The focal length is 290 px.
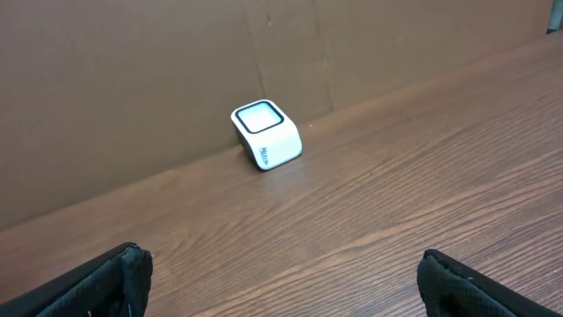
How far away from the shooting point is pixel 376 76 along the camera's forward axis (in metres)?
0.677

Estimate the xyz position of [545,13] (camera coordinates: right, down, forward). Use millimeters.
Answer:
(700, -389, 756)

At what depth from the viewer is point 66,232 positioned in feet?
1.608

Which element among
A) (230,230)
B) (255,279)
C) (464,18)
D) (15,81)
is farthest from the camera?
(464,18)

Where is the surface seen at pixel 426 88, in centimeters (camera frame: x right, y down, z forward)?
(33.4, -16.6, 66.3)

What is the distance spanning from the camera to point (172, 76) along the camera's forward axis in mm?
551

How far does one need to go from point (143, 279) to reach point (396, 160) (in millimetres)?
411

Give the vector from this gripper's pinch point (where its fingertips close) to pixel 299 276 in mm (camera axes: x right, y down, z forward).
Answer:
(18, 88, 203)

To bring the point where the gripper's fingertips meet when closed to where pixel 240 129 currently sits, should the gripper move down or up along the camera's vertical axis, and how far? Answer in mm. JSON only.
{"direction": "up", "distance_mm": 86}

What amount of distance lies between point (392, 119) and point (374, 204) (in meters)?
0.262

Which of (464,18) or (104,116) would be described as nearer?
(104,116)

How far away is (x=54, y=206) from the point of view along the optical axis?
584 millimetres

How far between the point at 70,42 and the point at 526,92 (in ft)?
2.698

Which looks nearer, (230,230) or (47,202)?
(230,230)

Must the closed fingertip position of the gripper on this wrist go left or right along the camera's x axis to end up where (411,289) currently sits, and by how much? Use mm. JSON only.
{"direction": "right", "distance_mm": 118}

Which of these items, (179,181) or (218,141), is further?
(218,141)

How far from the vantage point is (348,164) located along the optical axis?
0.461 meters

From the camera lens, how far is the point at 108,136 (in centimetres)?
56.0

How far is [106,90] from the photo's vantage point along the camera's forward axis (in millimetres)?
528

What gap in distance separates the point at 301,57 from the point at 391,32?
0.224 m

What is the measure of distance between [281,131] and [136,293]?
16.49 inches

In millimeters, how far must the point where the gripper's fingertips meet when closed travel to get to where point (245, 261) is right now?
256

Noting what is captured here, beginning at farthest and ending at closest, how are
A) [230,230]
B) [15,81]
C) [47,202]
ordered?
[47,202]
[15,81]
[230,230]

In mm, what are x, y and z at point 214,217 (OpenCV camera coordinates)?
(-102, 85, 424)

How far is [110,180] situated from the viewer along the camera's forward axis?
1.951ft

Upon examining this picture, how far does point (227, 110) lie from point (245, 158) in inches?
4.69

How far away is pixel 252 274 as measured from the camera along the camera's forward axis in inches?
12.42
